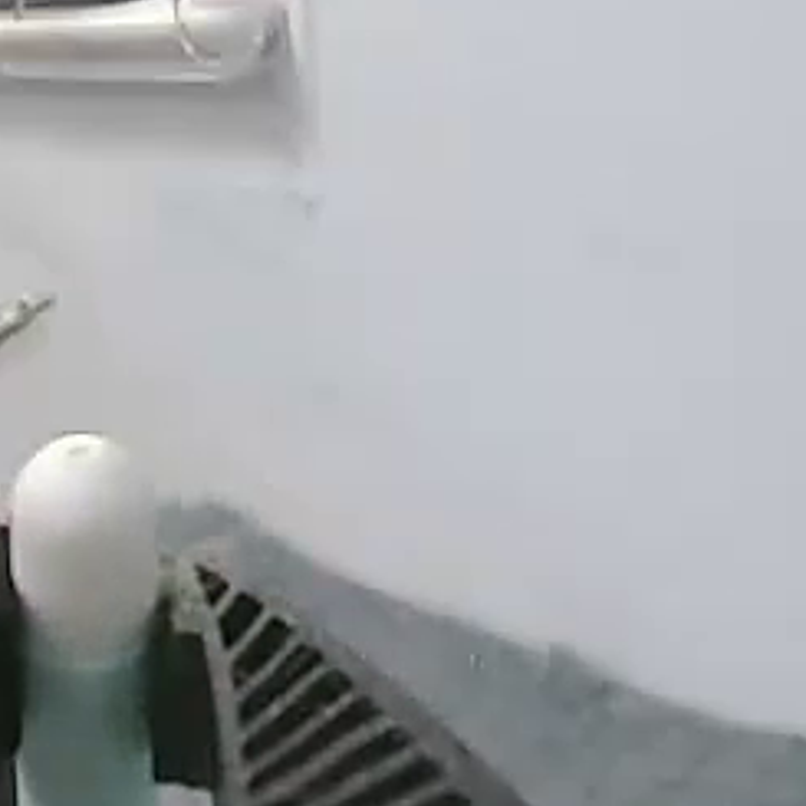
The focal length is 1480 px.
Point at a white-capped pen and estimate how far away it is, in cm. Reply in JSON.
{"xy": [80, 804], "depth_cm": 12.5}
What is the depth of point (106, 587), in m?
0.118
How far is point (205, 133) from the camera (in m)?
0.744
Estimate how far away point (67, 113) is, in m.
0.839
